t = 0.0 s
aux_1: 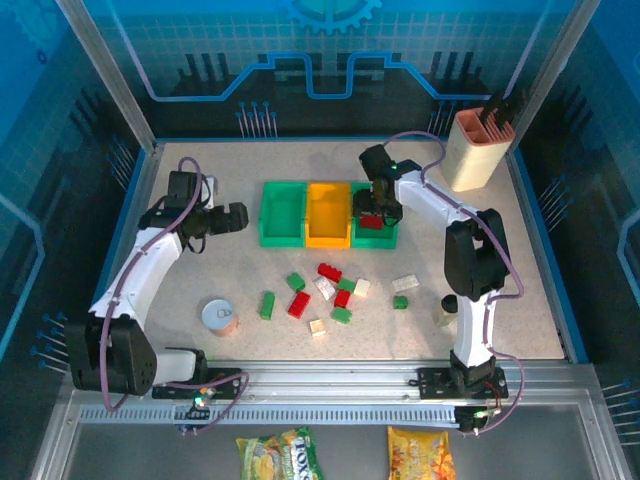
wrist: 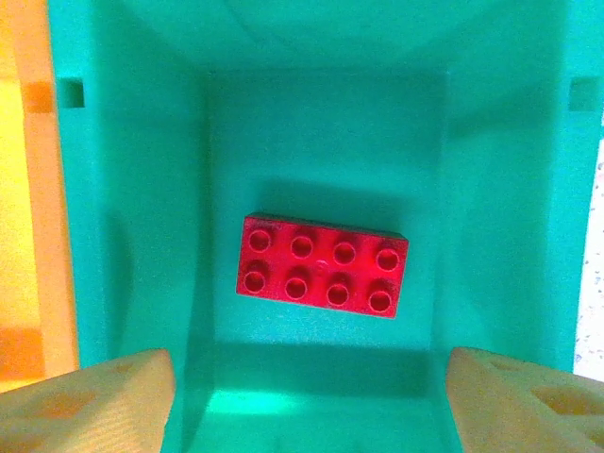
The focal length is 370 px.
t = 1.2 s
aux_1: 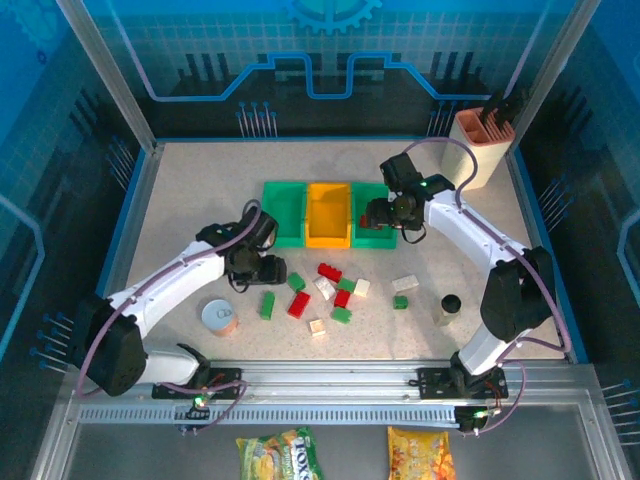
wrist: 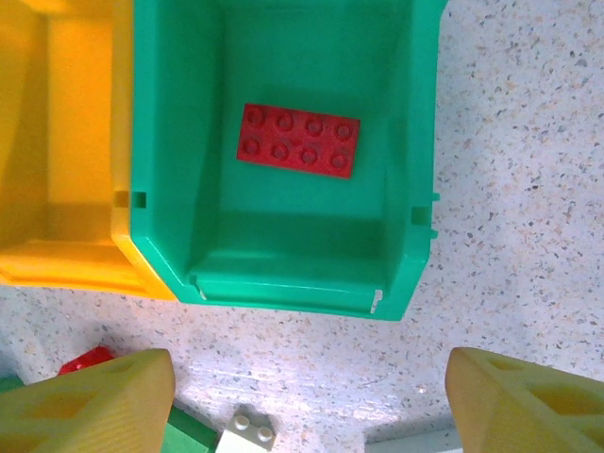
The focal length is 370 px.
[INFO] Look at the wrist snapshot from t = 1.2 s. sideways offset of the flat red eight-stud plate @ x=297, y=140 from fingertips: Left 0.5 cm
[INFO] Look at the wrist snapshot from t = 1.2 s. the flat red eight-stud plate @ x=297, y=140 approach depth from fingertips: 13.1 cm
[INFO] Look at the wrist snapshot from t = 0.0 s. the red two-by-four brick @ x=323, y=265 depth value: 14.1 cm
